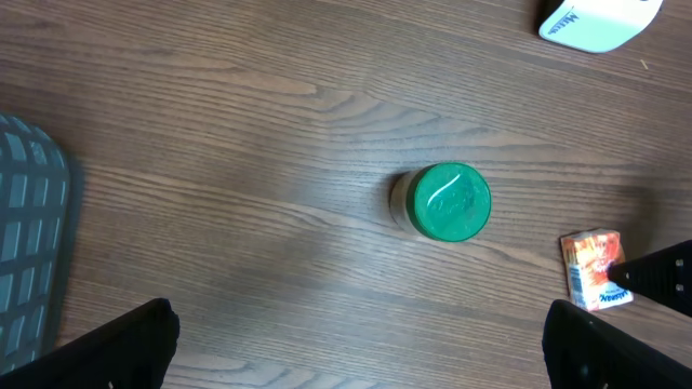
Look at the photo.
To carry something from the orange packet near [591, 247] over to the jar, which direction in the camera image does the arm travel, left or right? -> left
Shifting the gripper to the camera's left: is that moving closer to the orange packet near [591, 247]? -> no
